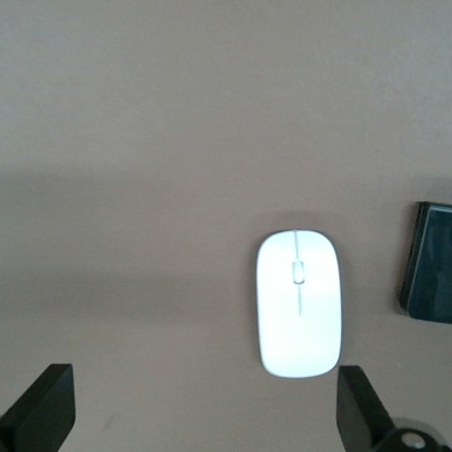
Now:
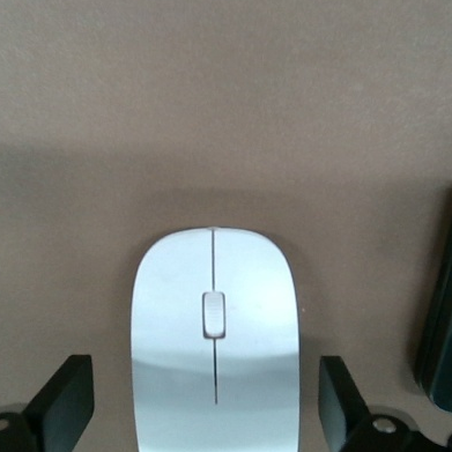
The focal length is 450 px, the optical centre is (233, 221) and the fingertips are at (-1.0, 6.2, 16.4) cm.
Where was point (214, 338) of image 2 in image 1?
[298, 283]
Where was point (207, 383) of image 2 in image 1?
[295, 303]
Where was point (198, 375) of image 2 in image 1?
[291, 300]
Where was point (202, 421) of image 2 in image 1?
[293, 321]
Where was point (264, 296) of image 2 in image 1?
[322, 263]
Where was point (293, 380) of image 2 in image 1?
[338, 308]
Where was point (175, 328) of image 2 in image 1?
[279, 280]
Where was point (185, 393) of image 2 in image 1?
[285, 310]
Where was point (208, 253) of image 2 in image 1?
[294, 243]
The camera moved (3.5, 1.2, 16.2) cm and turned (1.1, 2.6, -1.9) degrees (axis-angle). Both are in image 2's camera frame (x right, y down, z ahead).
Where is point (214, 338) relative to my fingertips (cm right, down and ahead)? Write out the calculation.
Same point in image 1: (298, 283)
Lens distortion: small
With the camera's turn undone = (298, 283) rotated by (-1.1, -2.6, 1.9) degrees = (275, 293)
Disparity in x = 275 - 214 = 61 px
Pixels from centre = 275 - 233 = 42 px
Depth = (focal length * move right - pixels from centre * move ahead) / disparity = (450 * 3.5 - 42 * 16.2) / 61 = (1575 - 680.4) / 61 = 894.6 / 61 = 14.7 cm
Right of the camera = (x - centre x) * depth / focal length = (214 - 233) * 14.7 / 450 = -0.6 cm
Down from the camera = (y - centre y) * depth / focal length = (338 - 221) * 14.7 / 450 = 3.8 cm
Offset = (right, down, depth) - fingertips = (-0.6, 3.8, 14.7) - (-1.0, 6.2, 16.4) = (0.4, -2.4, -1.7) cm
Between the fingers? no
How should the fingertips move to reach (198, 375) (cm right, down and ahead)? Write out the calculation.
Same point in image 1: (291, 300)
Lens distortion: small
With the camera's turn undone = (291, 300) rotated by (-1.1, -2.6, 1.9) degrees = (268, 310)
Disparity in x = 268 - 198 = 70 px
Pixels from centre = 268 - 233 = 35 px
Depth = (focal length * move right - pixels from centre * move ahead) / disparity = (450 * 3.5 - 35 * 16.2) / 70 = (1575 - 567) / 70 = 1008 / 70 = 14.4 cm
Right of the camera = (x - centre x) * depth / focal length = (198 - 233) * 14.4 / 450 = -1.1 cm
Down from the camera = (y - centre y) * depth / focal length = (375 - 221) * 14.4 / 450 = 4.9 cm
Offset = (right, down, depth) - fingertips = (-1.1, 4.9, 14.4) - (-1.0, 6.2, 16.4) = (-0.1, -1.3, -2.0) cm
Between the fingers? maybe
